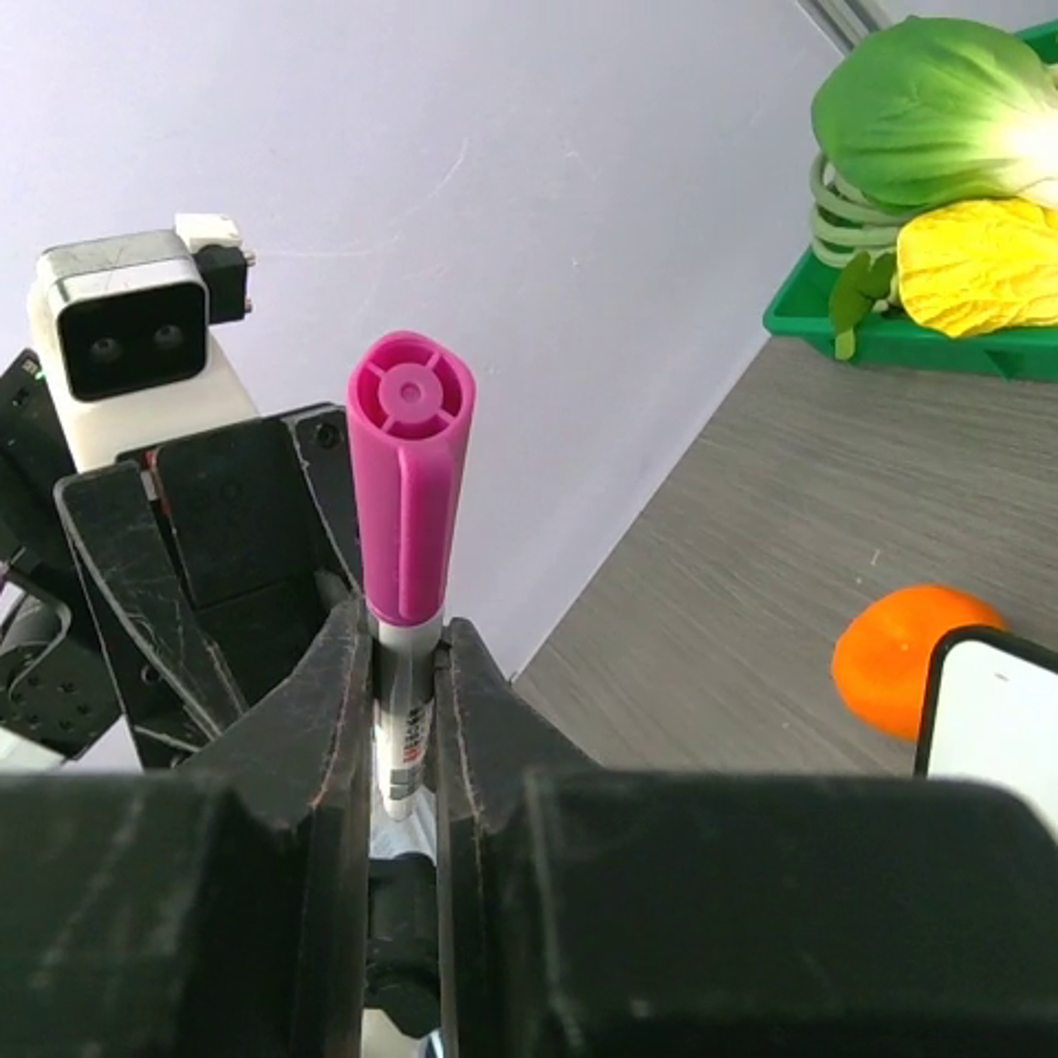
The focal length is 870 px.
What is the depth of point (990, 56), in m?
0.447
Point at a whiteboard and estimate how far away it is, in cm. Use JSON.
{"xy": [1028, 728], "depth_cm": 28.7}
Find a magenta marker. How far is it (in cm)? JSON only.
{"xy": [411, 395], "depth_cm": 8.6}
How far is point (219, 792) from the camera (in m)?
0.040
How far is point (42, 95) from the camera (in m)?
0.609
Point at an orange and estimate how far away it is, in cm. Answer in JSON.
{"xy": [882, 655], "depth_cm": 43.3}
